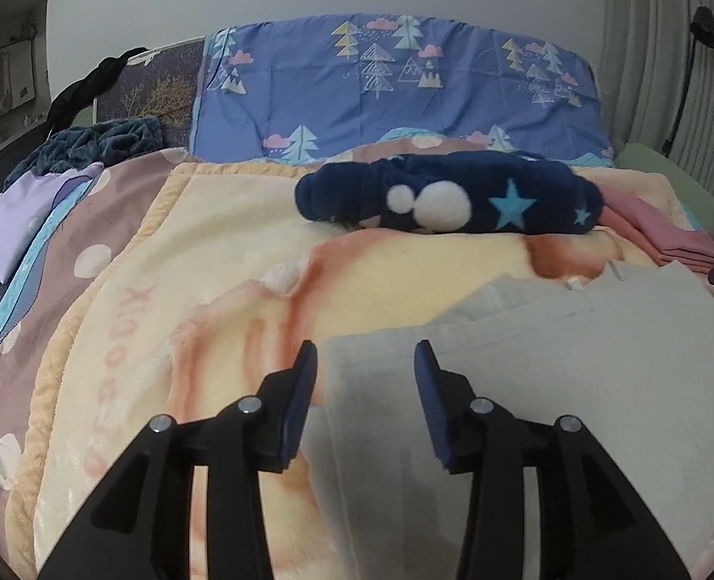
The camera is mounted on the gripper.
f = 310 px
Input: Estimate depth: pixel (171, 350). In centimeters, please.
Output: 18.5
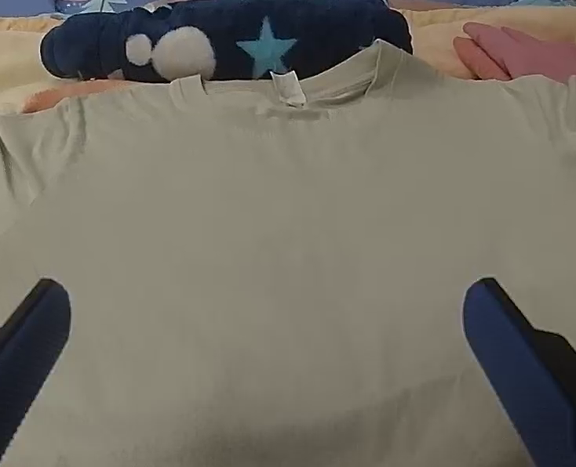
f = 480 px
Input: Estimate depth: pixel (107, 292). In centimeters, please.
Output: 24.5
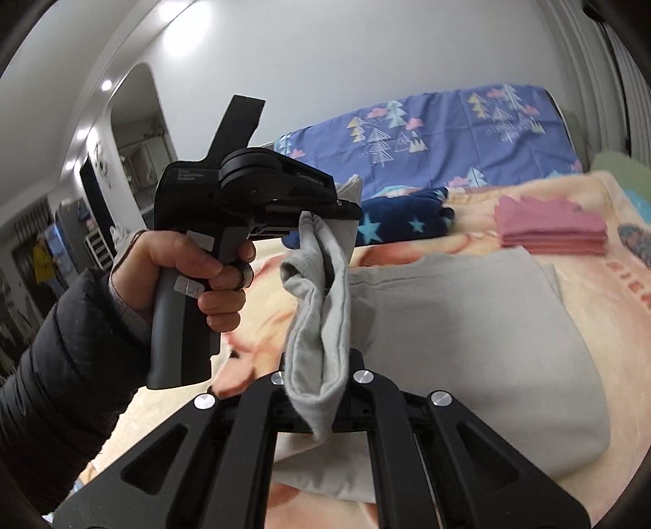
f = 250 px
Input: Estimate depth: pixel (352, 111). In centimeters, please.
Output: 101.8
